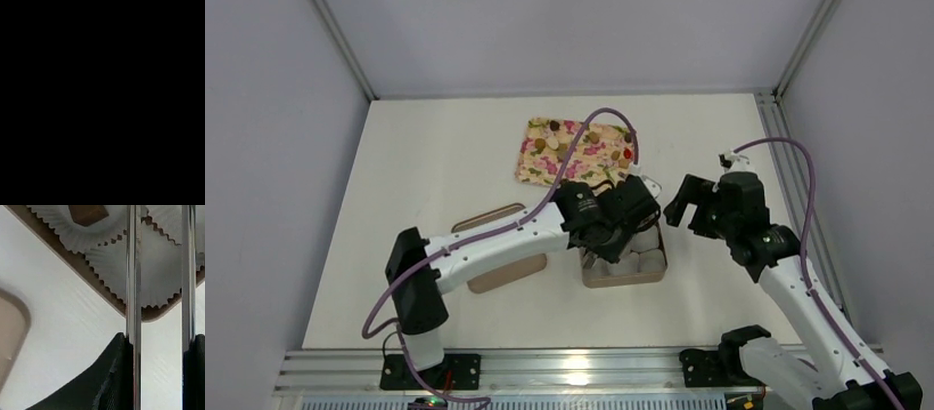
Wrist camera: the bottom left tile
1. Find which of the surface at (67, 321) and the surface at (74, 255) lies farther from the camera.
The surface at (67, 321).
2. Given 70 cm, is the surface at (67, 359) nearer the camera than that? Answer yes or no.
Yes.
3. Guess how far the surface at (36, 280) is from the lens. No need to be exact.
Roughly 32 cm.
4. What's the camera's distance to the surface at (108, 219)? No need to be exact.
Roughly 27 cm.
